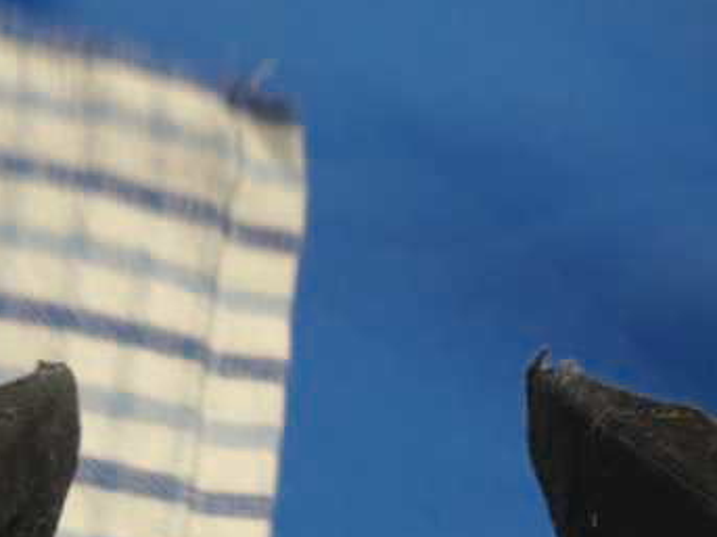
**Question:** Depth estimate for point (379, 214), please.
**Answer:** approximately 0.294 metres

**Question:** How far do you reckon point (272, 512) is from point (486, 395)?
**Answer:** approximately 0.056 metres

**Question:** What depth would a depth sensor at the camera report for point (159, 402)?
**Answer:** approximately 0.262 metres

**Question:** Distance of point (272, 512) from the lens?
**Answer:** approximately 0.265 metres

**Question:** how far is it point (170, 3) to point (159, 402)
**Answer:** approximately 0.088 metres

